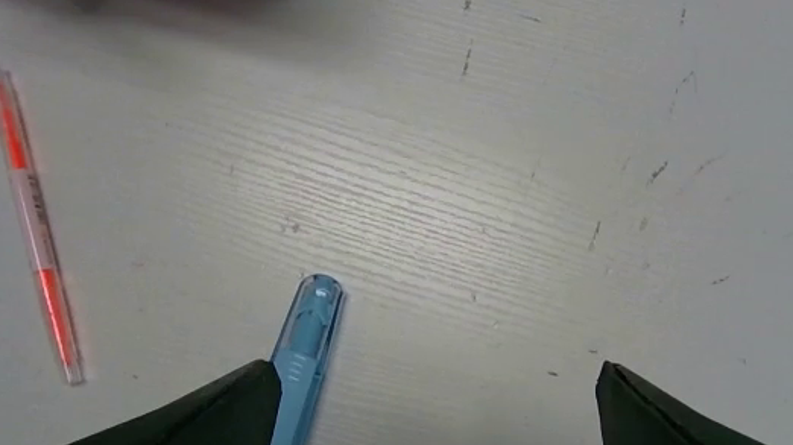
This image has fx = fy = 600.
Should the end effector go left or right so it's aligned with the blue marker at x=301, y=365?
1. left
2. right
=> 1. left
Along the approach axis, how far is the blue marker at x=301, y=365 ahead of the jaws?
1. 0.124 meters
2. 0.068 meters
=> 2. 0.068 meters
